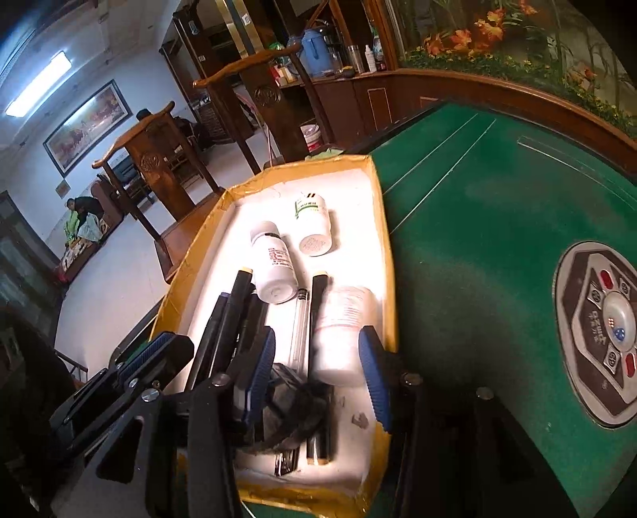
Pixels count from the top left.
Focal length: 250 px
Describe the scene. A black gripper reaches over a yellow-edged box holding white bottles and dark pen-like items, on a green table with a control panel in the middle. Wooden chairs stand beyond the table in a white-walled room. An aquarium-like display with orange flowers and greenery is at the upper right.
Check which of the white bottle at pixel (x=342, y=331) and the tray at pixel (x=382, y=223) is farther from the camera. the tray
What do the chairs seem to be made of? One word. Wood
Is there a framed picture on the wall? Yes, a framed picture hangs on the wall in the background.
